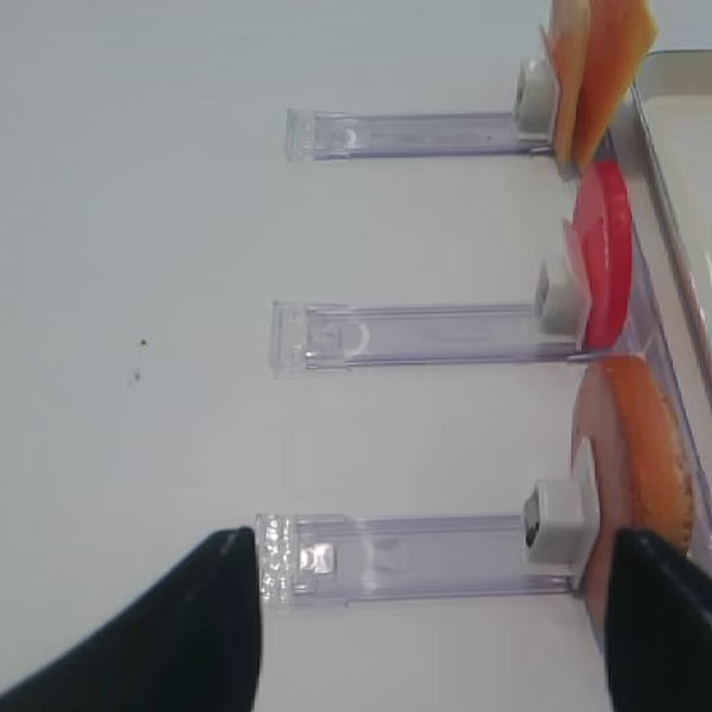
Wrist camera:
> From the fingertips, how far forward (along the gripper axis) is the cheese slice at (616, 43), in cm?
About 34.1 cm.
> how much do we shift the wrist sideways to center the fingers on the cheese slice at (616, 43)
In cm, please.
9.6 cm to the right.
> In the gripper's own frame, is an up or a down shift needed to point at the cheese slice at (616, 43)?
Up.
